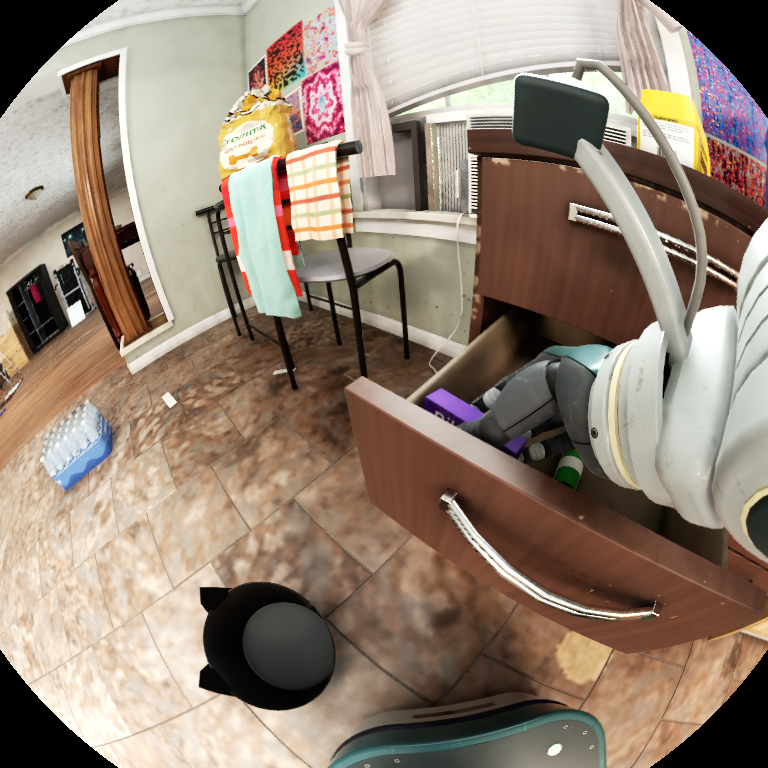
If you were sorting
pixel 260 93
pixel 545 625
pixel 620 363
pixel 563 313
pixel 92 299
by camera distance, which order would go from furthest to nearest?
pixel 92 299
pixel 260 93
pixel 545 625
pixel 563 313
pixel 620 363

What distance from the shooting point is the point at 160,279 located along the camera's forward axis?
1245 mm

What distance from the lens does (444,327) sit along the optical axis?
1112 millimetres

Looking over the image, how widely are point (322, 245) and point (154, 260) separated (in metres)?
1.052

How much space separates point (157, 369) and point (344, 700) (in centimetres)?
177.4

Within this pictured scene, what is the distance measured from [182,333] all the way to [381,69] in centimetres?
181.0

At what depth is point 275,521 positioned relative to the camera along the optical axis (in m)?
0.642

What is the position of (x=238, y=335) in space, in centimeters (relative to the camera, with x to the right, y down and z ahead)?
(-84.6, -28.2, 147.1)

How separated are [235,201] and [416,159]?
2.046ft

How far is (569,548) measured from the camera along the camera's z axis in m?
0.111

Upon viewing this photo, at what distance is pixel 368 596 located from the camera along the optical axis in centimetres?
49.1

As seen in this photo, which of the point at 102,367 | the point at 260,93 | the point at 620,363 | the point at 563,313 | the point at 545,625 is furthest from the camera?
the point at 102,367

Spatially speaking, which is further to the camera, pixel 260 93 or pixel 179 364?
pixel 179 364

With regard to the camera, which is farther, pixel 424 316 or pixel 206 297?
pixel 206 297

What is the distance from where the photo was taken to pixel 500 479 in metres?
0.126

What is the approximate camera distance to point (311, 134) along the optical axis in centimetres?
94.3

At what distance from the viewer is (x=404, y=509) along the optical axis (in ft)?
0.772

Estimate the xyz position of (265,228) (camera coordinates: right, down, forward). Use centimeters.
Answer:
(-29.9, -39.2, 59.1)

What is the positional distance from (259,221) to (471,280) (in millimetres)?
706

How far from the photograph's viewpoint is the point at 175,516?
0.627m

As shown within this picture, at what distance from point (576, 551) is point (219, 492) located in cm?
88.0

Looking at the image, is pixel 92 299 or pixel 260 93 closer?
pixel 260 93

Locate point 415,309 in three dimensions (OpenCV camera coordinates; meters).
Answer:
(0.135, -0.318, 1.169)
